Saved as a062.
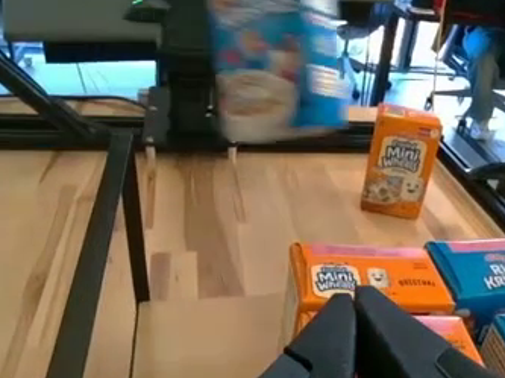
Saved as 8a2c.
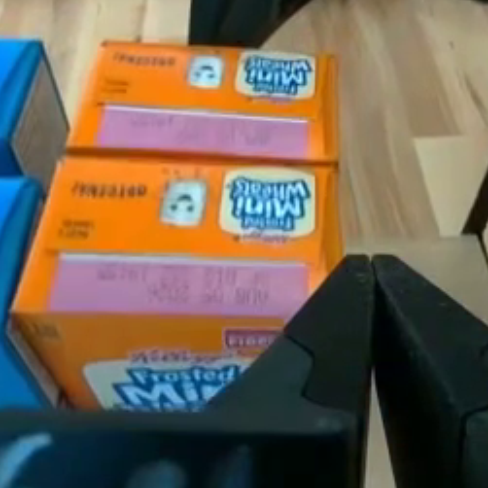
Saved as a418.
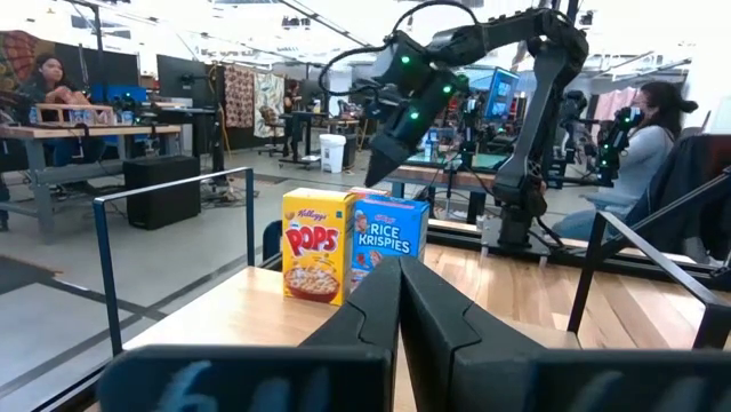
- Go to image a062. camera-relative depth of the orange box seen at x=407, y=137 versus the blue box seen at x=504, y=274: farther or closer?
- farther
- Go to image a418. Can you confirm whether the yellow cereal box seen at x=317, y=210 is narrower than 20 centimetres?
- yes
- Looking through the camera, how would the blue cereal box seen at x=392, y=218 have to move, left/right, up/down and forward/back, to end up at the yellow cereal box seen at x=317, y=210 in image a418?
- 7.7 centimetres to the left, 0.8 centimetres up, 1.4 centimetres forward
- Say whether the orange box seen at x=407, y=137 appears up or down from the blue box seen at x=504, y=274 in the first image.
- up
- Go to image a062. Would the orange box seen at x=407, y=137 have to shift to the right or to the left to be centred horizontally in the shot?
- left
